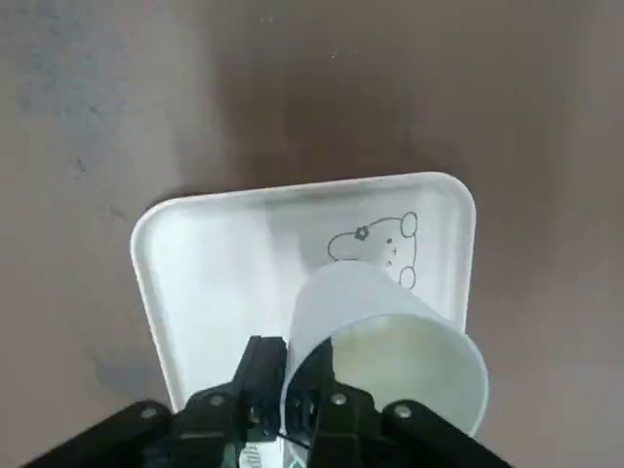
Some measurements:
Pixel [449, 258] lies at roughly 27 cm from the camera.
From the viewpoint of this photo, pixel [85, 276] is 24 cm away.
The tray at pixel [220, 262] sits 25 cm from the camera.
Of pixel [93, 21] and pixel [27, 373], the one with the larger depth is pixel [27, 373].
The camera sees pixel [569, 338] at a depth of 32 cm.
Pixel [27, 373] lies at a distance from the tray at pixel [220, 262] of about 16 cm.
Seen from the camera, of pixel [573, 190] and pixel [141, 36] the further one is pixel [573, 190].
